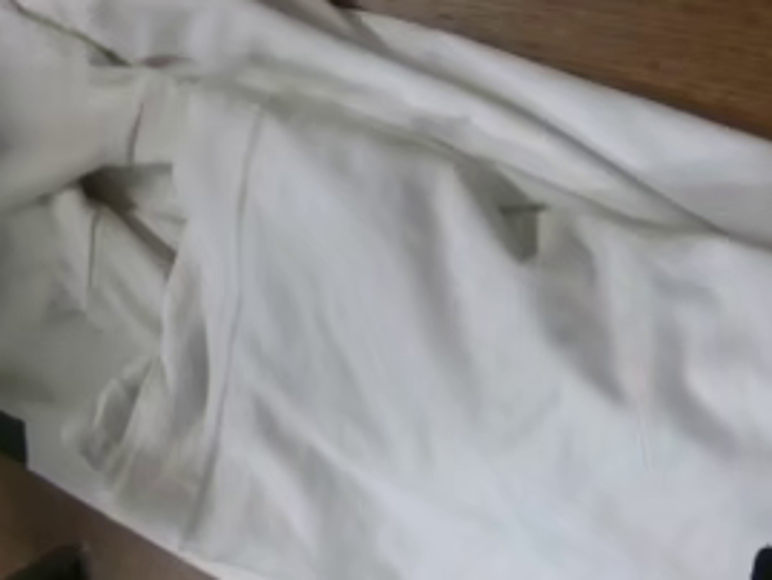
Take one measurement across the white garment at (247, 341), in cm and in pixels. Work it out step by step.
True size: about 18.2 cm
Edges: (156, 541), (394, 22)
Size in pixels = sqrt((394 - 156)^2 + (541 - 22)^2) = 571 px
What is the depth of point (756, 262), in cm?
21.7
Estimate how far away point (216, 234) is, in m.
0.271
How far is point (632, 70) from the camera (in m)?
0.246
